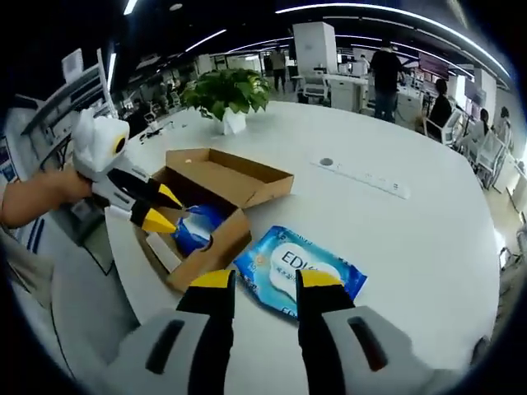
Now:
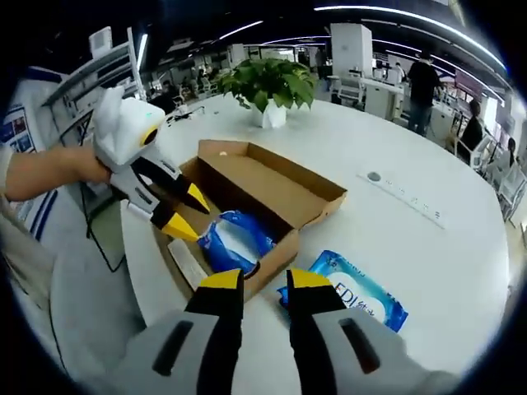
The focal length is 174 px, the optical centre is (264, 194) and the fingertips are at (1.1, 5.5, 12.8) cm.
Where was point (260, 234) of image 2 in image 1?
[217, 219]
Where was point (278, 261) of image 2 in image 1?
[231, 237]
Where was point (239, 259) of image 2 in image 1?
[200, 240]
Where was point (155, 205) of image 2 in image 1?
[132, 203]
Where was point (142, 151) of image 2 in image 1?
[115, 160]
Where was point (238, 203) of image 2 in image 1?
[201, 199]
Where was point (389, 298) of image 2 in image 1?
[342, 262]
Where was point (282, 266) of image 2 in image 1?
[236, 241]
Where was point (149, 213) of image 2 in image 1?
[128, 211]
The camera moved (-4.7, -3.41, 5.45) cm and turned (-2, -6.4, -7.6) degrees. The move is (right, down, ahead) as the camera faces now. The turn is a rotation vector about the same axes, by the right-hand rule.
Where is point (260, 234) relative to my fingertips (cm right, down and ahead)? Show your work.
Same point in image 1: (217, 219)
Lens distortion: small
Without the rotation = (217, 219) rotated by (2, 6.4, 7.6) degrees = (235, 207)
Parallax in y = 207 - 234 = -27 px
Pixels from centre = 207 - 194 = 13 px
Depth = (focal length * move down - pixels from centre * move ahead) / parallax = (174 * (-3.41) - 13 * 5.45) / (-27) = (-593.34 - 70.85) / (-27) = -664.19 / (-27) = 24.6 cm
Right of the camera ~ -0.5 cm
Down from the camera ~ 5.8 cm
Offset = (right, down, depth) - fingertips = (-0.5, 5.8, 24.6) - (1.1, 5.5, 12.8) = (-1.6, 0.3, 11.8) cm
Between the fingers? no
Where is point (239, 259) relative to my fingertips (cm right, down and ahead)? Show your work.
Same point in image 1: (200, 240)
Lens distortion: small
Without the rotation = (200, 240) rotated by (2, 6.4, 7.6) degrees = (217, 225)
Parallax in y = 225 - 259 = -34 px
Pixels from centre = 225 - 194 = 31 px
Depth = (focal length * move down - pixels from centre * move ahead) / parallax = (174 * (-3.41) - 31 * 5.45) / (-34) = (-593.34 - 168.95) / (-34) = -762.29 / (-34) = 22.4 cm
Right of the camera ~ -3.4 cm
Down from the camera ~ 8.9 cm
Offset = (right, down, depth) - fingertips = (-3.4, 8.9, 22.4) - (1.1, 5.5, 12.8) = (-4.5, 3.4, 9.6) cm
Between the fingers? no
